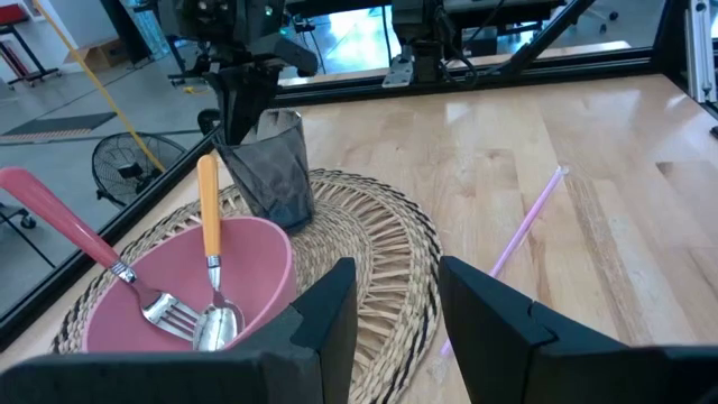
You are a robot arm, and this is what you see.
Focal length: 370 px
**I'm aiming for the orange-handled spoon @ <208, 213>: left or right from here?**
Left

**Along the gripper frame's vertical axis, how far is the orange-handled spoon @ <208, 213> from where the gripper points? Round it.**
Down by 6 cm

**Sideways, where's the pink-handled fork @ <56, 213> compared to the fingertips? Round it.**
Left by 24 cm

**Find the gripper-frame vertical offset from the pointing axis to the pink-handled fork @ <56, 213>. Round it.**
Down by 4 cm

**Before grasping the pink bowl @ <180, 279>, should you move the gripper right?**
No

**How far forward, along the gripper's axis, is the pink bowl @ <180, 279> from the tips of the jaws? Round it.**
18 cm

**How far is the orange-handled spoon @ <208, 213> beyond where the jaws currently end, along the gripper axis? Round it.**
19 cm

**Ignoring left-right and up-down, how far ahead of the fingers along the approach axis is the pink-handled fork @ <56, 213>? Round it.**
15 cm

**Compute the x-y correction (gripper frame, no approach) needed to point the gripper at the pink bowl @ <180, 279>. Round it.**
Left by 17 cm / down by 11 cm

